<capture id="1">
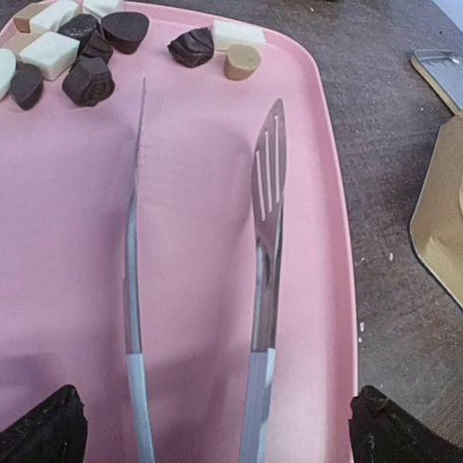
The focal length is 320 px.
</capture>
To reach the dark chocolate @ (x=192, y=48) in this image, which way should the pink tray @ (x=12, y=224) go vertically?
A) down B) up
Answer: B) up
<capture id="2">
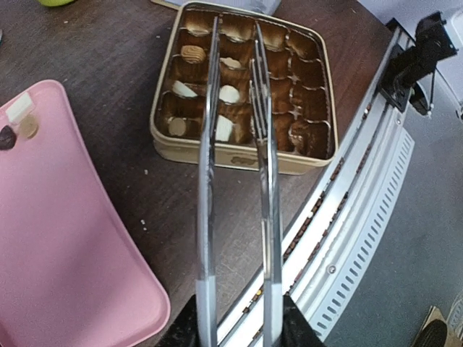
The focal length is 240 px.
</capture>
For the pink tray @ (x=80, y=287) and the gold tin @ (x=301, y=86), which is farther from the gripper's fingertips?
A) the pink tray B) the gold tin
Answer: B) the gold tin
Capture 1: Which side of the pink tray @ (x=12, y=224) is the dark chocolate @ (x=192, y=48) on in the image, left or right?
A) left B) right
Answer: B) right
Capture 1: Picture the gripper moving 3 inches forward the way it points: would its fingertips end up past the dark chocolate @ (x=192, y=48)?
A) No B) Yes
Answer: A) No
